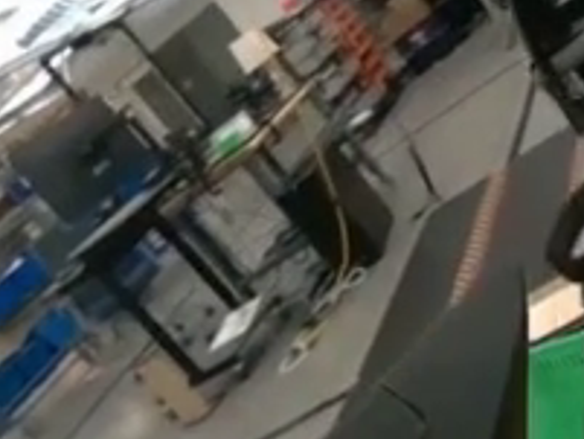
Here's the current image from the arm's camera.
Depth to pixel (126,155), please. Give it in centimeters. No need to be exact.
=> Maybe 429 centimeters.
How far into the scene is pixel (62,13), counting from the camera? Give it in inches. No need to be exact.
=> The depth is 187 inches.
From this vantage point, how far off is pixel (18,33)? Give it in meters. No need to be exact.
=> The camera is 4.75 meters from pixel (18,33).
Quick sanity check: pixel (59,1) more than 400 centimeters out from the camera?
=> yes
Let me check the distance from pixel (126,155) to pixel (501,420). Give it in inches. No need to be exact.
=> It's about 169 inches.
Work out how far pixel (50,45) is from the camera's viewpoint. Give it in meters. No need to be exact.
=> Roughly 4.76 meters from the viewpoint.
